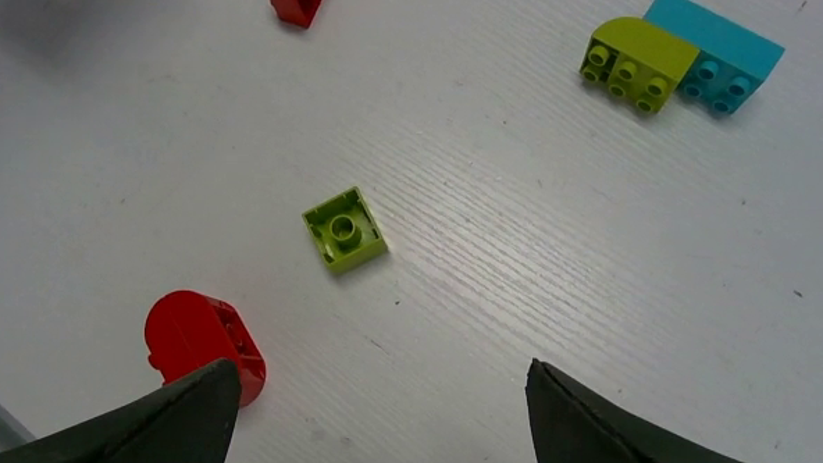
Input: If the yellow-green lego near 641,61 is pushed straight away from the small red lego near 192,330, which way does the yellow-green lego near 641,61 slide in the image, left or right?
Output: Right
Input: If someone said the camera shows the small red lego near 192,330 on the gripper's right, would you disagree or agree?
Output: Disagree
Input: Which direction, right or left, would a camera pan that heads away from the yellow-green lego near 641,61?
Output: Left
